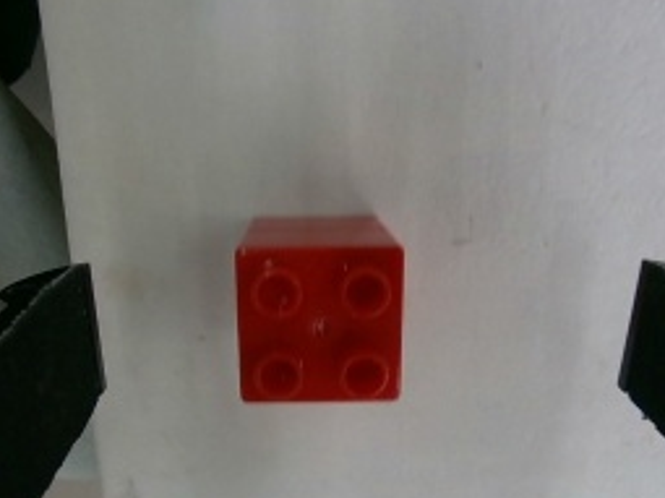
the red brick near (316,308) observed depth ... 11 centimeters
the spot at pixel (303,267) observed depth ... 10 centimeters
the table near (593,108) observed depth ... 15 centimeters
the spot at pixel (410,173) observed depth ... 14 centimeters
